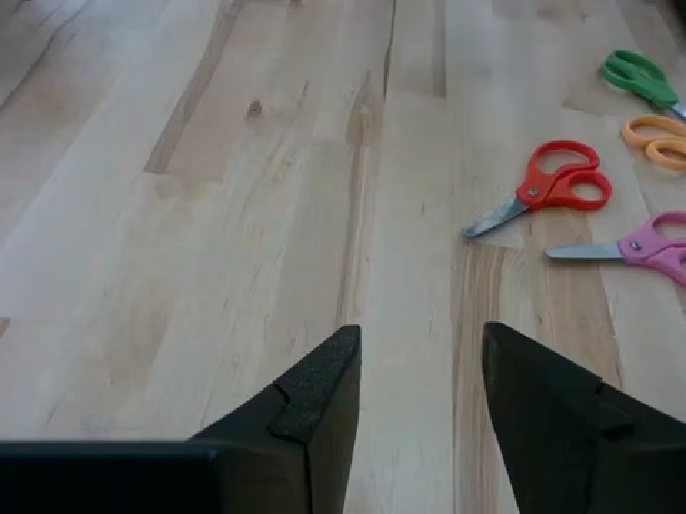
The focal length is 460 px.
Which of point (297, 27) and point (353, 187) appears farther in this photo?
point (297, 27)

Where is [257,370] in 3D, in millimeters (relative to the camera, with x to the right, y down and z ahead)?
(-36, 49, 204)

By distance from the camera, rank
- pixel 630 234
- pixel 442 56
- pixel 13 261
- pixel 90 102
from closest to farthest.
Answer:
pixel 13 261 → pixel 630 234 → pixel 90 102 → pixel 442 56

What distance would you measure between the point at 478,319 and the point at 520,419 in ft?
0.490

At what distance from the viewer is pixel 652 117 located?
1.058 feet

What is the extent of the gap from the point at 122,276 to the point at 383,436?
14.2cm

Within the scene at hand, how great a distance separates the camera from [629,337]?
0.734 ft

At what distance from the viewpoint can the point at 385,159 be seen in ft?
0.935

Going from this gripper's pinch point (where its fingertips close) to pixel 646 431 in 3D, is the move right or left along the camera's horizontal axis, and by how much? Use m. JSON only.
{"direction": "right", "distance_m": 0.020}

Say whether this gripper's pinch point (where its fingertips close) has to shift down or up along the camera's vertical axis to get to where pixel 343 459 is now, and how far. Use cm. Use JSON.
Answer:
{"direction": "down", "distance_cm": 1.7}

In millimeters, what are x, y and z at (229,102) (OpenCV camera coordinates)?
(-72, -100, 305)

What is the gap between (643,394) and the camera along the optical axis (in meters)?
0.207

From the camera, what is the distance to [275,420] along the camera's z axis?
64 mm

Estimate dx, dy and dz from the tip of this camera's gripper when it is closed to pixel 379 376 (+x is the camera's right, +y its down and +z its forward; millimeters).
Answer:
(-3, 33, 97)

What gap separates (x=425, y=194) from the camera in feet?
0.885

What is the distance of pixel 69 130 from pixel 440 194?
21.8cm

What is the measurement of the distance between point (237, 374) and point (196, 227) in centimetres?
8.4

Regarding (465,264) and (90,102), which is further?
(90,102)

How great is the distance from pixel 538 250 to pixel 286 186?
0.481ft

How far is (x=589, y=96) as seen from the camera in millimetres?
343

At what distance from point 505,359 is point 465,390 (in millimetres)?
126

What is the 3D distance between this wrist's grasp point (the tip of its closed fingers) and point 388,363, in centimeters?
10.5

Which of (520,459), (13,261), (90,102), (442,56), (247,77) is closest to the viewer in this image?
(520,459)

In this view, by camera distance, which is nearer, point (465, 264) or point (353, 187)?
point (465, 264)

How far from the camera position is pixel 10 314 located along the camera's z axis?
21.2 cm

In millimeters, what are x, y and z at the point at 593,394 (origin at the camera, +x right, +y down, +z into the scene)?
(38, 21, 67)

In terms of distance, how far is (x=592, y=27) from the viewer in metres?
0.406
